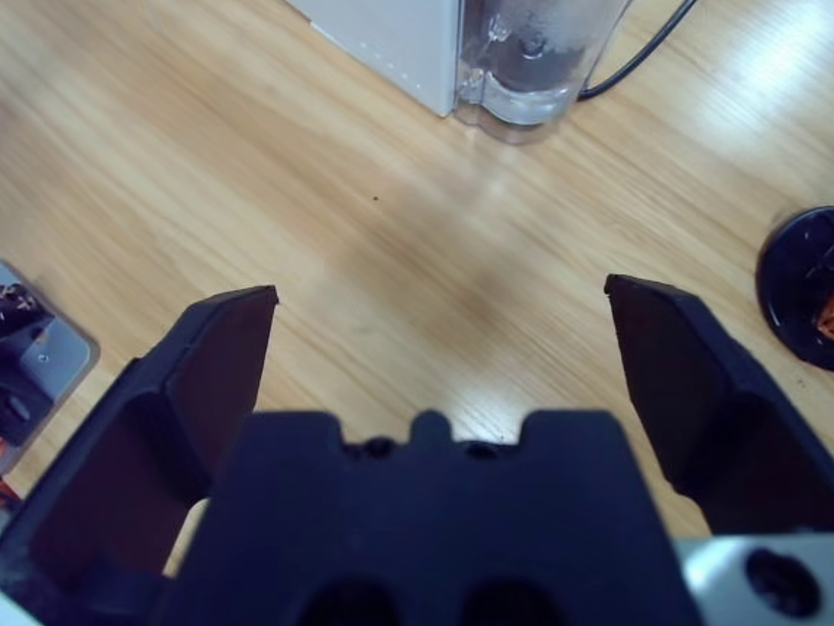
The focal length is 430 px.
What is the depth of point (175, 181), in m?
0.304
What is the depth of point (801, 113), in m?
0.301
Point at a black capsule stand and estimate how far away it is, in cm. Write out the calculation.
Location: (825, 289)
Endpoints: (820, 207), (820, 366)
Span in pixels = 366 - 207 = 159 px
True span ≈ 10.5 cm
Distance = focal length × true span / span in pixels = 430 × 10.5 / 159 = 28.4 cm
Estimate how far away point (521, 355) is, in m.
0.285
